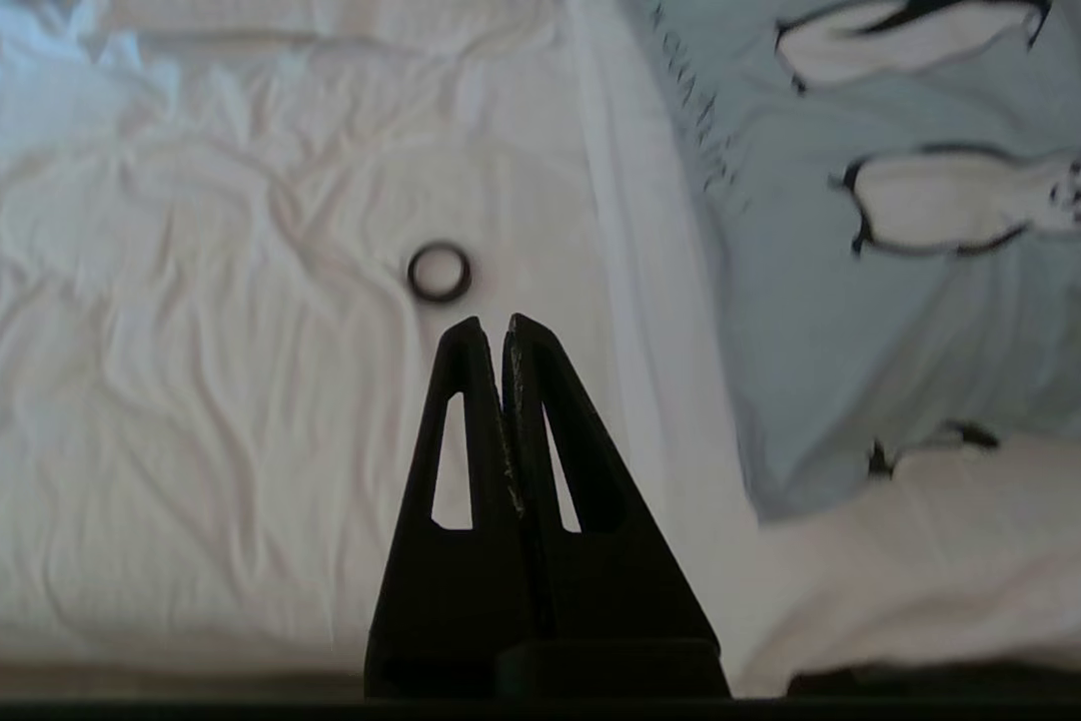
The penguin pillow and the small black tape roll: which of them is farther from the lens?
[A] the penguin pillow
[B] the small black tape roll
[B]
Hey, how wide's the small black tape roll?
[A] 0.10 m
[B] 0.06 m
[B]
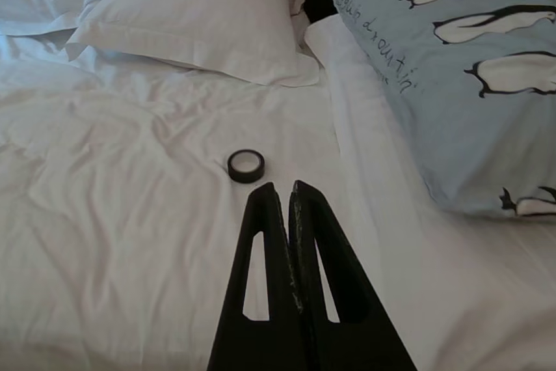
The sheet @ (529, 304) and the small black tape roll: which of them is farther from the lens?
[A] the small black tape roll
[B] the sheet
[A]
